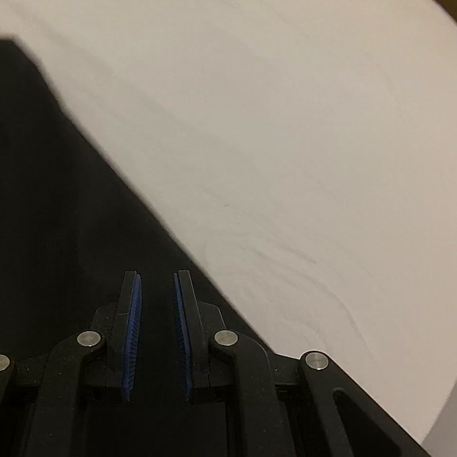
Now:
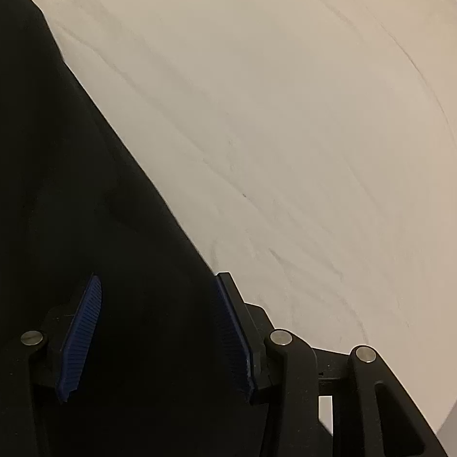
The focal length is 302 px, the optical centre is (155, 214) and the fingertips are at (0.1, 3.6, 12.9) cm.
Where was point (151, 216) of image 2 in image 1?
[149, 230]
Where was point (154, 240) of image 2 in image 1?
[153, 249]
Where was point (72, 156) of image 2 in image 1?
[79, 193]
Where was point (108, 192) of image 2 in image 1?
[113, 214]
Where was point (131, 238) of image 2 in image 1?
[134, 251]
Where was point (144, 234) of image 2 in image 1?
[145, 246]
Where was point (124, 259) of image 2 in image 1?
[130, 269]
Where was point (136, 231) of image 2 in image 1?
[137, 245]
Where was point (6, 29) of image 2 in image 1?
[9, 81]
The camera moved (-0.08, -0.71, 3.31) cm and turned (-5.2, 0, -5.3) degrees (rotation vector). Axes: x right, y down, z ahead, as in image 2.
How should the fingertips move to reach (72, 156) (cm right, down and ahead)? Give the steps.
Match in image 1: (79, 193)
Lens distortion: too large to triangulate
Depth: about 15.0 cm
Right of the camera: about -4.3 cm
Down from the camera: about -3.0 cm
Offset = (right, down, depth) - fingertips = (-4.3, -3.0, 15.0) - (0.1, 3.6, 12.9) = (-4.4, -6.6, 2.1) cm
Between the fingers? no
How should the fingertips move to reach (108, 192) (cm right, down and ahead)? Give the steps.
Match in image 1: (113, 214)
Lens distortion: small
Without the rotation = (113, 214) rotated by (5.2, 0, 5.3) degrees = (114, 183)
Disparity in y = 183 - 192 = -9 px, too small to triangulate
Depth: about 14.8 cm
Right of the camera = (x - centre x) * depth / focal length = (108 - 155) * 14.8 / 302 = -2.3 cm
Down from the camera = (y - centre y) * depth / focal length = (192 - 214) * 14.8 / 302 = -1.1 cm
Offset = (right, down, depth) - fingertips = (-2.3, -1.1, 14.8) - (0.1, 3.6, 12.9) = (-2.4, -4.7, 1.9) cm
Between the fingers? no
